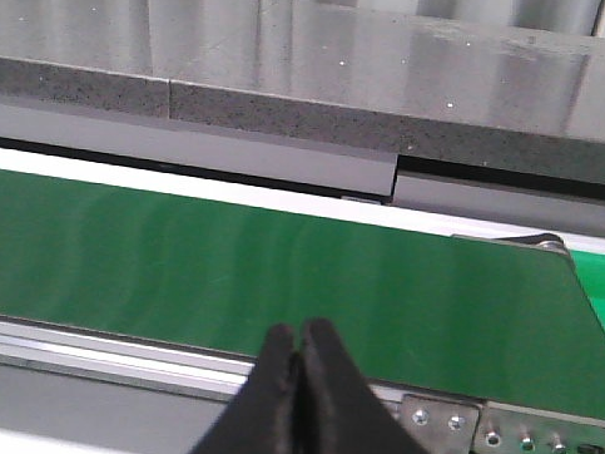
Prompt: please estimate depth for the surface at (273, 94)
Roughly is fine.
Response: ~0.57 m.

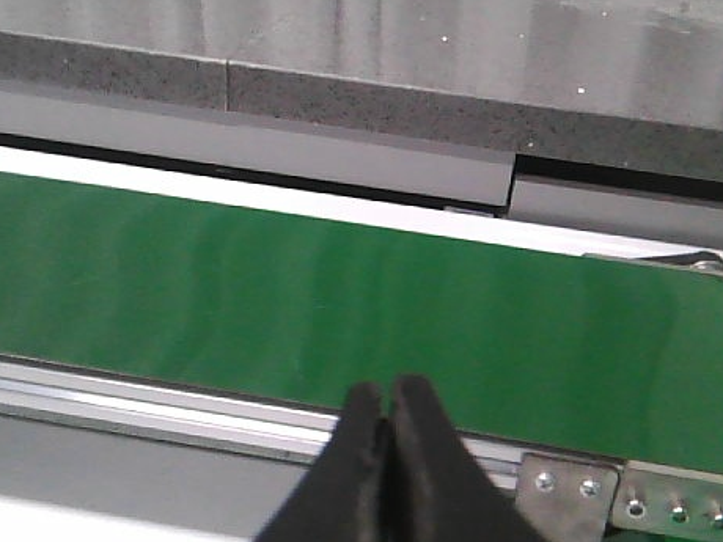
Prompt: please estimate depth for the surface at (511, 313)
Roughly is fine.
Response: ~0.35 m.

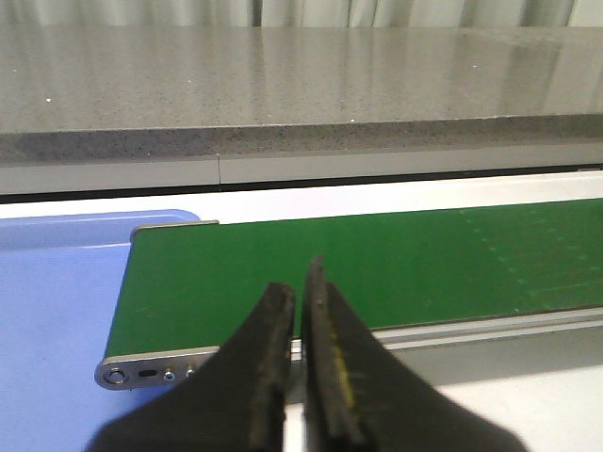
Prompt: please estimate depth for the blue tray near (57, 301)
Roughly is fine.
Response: ~0.43 m.

